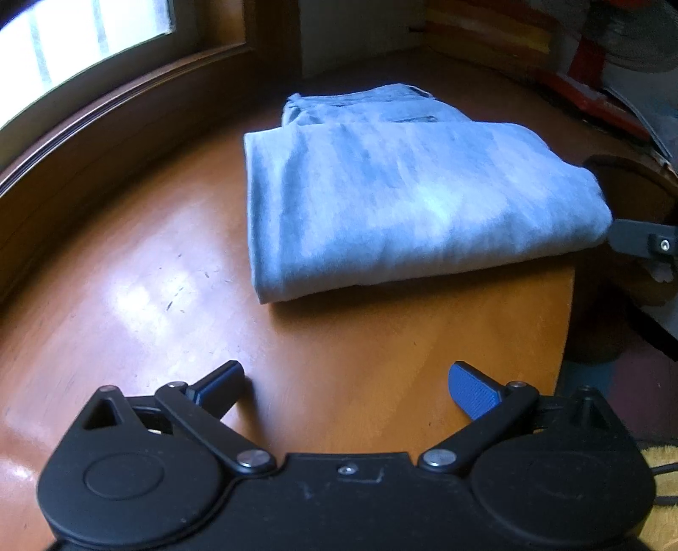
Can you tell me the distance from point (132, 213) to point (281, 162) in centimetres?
18.2

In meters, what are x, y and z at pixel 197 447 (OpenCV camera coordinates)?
(-0.035, 0.038, 0.062)

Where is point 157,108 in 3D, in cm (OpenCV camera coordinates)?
(-22.3, -21.4, 27.8)

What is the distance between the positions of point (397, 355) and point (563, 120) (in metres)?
0.630

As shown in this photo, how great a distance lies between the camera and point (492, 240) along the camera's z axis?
0.179 metres

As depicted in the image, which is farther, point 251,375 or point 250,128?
point 250,128

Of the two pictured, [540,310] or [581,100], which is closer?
[540,310]

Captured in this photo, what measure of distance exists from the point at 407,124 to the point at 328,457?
24.8 centimetres

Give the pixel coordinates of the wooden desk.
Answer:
(140, 296)

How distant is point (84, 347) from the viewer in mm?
165

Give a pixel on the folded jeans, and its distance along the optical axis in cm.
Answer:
[407,203], 18.2 cm

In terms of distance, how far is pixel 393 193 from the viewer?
185mm

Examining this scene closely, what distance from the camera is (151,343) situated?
0.556 feet

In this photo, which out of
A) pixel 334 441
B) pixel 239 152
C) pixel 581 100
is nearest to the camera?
pixel 334 441

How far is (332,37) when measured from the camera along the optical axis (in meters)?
0.464

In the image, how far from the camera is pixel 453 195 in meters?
0.188

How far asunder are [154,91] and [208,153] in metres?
0.114

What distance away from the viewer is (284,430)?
5.62 inches

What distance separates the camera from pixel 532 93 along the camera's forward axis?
0.539 metres
